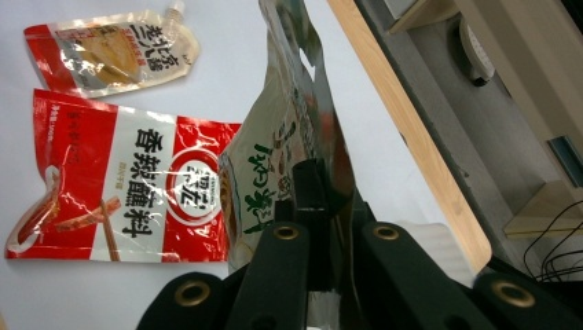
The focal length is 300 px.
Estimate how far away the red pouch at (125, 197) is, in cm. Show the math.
Real span ≈ 14.9 cm
Edges: (114, 261), (140, 112)
Span in the image = √((140 − 114)² + (261 − 112)²) = 151 px
Depth = focal length × real span / span in the image = 300 × 14.9 / 151 = 29.6 cm
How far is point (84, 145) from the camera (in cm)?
27.1
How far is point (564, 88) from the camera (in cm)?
106.5
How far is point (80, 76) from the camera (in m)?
0.29
